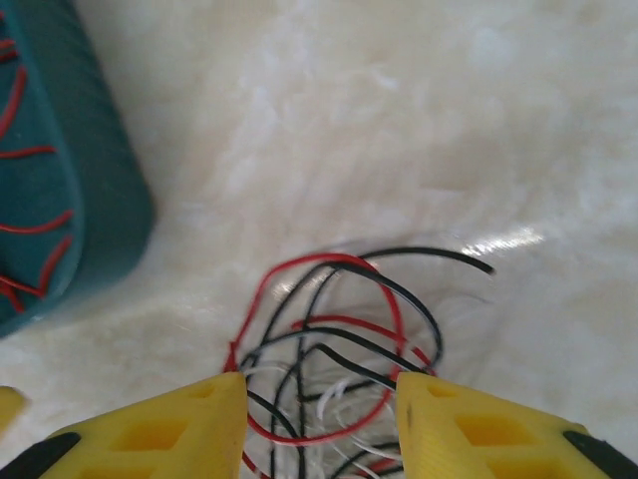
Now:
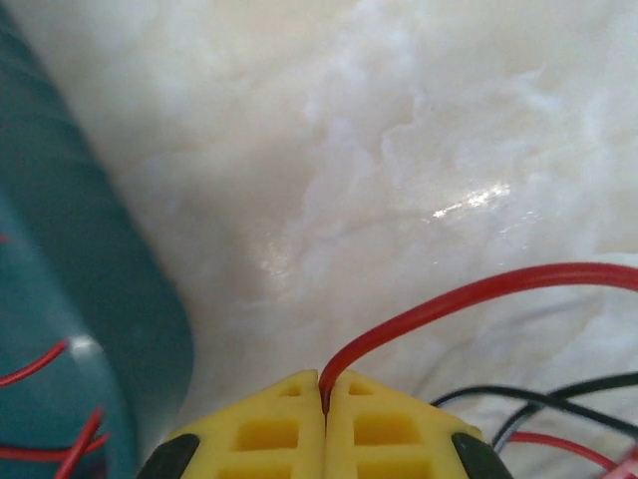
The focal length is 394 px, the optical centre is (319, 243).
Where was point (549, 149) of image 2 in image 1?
[390, 114]
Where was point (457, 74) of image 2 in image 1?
[334, 62]
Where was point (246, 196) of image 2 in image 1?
[198, 133]
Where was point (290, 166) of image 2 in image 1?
[227, 116]
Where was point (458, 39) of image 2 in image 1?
[336, 40]
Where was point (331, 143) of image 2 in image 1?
[253, 102]
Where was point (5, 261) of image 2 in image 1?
[53, 164]
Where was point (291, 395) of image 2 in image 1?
on the gripper
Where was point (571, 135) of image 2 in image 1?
[405, 105]
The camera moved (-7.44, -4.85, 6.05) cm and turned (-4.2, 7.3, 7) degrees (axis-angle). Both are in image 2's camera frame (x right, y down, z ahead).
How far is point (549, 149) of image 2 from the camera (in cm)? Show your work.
Same point in image 1: (390, 114)
Lens distortion: small
Corrected for the turn = (390, 114) rotated by (4.2, -7.3, -7) degrees = (322, 78)
Shift in x = 322 - 549 = -227 px
Pixels from centre = 322 - 319 = 3 px
Depth = (focal length × move right - pixels from centre × move ahead) / shift = (394 × (-7.44) - 3 × 6.05) / (-227) = (-2931.36 - 18.15) / (-227) = -2949.51 / (-227) = 13.0 cm
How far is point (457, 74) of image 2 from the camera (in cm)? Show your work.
Same point in image 1: (334, 62)
Lens distortion: small
Corrected for the turn = (334, 62) rotated by (4.2, -7.3, -7) degrees = (258, 27)
Shift in x = 258 - 457 = -199 px
Pixels from centre = 258 - 319 = -61 px
Depth = (focal length × move right - pixels from centre × move ahead) / shift = (394 × (-7.44) - (-61) × 6.05) / (-199) = (-2931.36 - (-369.05)) / (-199) = -2562.31 / (-199) = 12.9 cm
